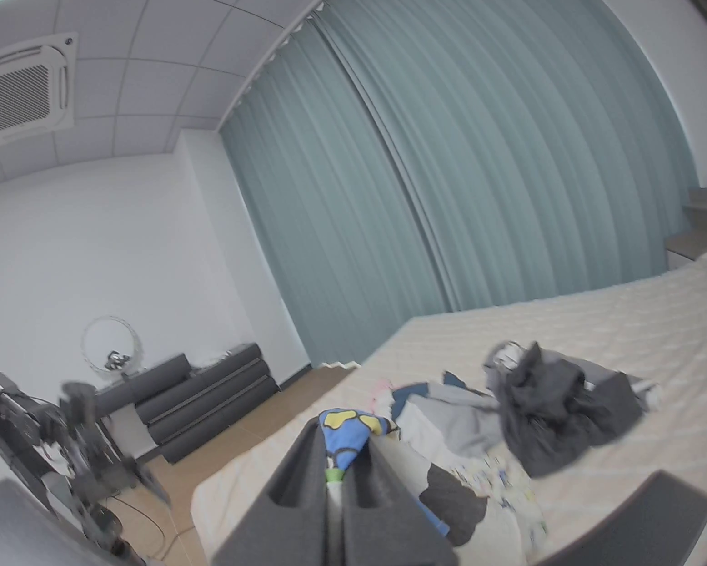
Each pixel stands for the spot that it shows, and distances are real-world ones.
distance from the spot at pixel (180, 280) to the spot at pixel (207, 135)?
About 166.7 centimeters, straight-line.
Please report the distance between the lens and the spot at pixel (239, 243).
214.4 centimeters, roughly.
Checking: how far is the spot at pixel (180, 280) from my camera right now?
Looks like 192.0 centimeters.
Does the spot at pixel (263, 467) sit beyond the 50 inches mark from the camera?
No.
